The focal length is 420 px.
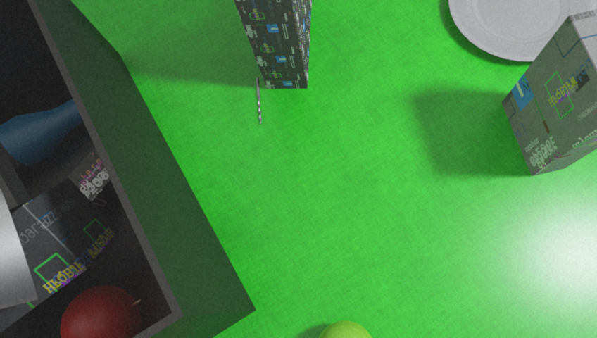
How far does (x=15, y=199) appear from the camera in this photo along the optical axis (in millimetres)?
363

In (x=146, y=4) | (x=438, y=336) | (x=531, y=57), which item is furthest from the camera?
(x=146, y=4)

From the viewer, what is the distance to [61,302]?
0.489 m

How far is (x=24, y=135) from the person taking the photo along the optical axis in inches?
19.63

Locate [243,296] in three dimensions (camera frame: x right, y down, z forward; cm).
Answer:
(-5.8, 13.5, 44.7)

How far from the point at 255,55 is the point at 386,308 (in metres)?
0.314

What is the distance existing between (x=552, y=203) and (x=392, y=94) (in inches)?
8.62

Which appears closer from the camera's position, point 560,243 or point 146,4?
point 560,243

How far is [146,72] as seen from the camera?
577 millimetres

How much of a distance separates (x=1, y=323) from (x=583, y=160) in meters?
0.619

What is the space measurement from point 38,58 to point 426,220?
51.0 cm

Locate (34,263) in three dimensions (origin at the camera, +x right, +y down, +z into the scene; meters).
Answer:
(-0.229, 0.082, 0.365)

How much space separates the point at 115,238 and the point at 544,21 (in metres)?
0.596

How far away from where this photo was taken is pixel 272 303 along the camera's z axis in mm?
466

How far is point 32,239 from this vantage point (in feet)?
1.176

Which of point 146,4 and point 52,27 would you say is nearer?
point 52,27

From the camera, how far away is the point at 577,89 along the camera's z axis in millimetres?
364

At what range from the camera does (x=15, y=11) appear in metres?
0.458

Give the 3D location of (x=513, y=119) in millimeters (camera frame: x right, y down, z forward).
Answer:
(250, -58, 487)

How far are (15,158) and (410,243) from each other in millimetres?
476

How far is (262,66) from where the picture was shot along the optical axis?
495 mm

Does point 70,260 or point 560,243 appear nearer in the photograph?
point 70,260

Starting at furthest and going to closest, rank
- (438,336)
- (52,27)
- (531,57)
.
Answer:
(531,57) > (438,336) > (52,27)
